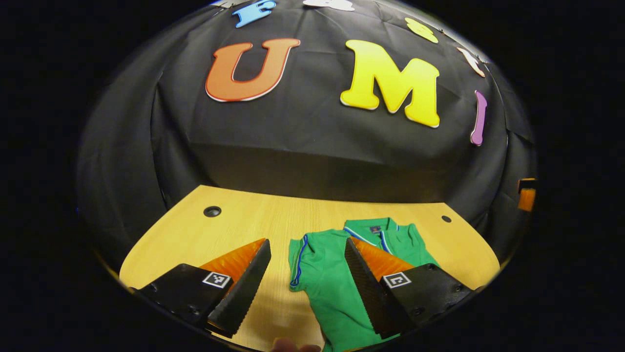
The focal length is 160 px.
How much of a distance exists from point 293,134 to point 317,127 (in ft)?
0.221

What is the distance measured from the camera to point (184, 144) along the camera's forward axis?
0.396 metres

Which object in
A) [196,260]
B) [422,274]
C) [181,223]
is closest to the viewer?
[422,274]

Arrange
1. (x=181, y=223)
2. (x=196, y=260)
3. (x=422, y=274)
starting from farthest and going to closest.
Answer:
(x=181, y=223) → (x=196, y=260) → (x=422, y=274)

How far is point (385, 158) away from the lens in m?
0.422

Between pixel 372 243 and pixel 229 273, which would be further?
pixel 372 243

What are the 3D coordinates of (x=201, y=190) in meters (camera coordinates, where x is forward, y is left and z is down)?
(0.446, 0.382, 0.042)

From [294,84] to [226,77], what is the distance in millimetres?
227

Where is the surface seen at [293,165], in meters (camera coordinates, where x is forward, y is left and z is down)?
(0.436, 0.050, -0.049)

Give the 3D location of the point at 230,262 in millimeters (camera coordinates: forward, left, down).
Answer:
(93, 63, 72)

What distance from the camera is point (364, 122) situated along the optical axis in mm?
382

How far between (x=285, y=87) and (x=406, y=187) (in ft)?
1.753

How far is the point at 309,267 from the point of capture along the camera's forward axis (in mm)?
258

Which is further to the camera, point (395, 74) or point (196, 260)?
point (395, 74)

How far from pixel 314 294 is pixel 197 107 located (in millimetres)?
632

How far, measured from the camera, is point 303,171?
1.468 feet

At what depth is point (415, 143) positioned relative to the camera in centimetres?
39.9

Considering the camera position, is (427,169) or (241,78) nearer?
(241,78)

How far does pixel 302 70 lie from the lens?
329mm

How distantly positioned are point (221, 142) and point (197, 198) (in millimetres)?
219

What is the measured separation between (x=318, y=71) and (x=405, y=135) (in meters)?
0.326

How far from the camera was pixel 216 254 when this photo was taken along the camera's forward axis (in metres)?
0.249

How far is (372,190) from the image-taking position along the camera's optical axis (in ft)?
1.603
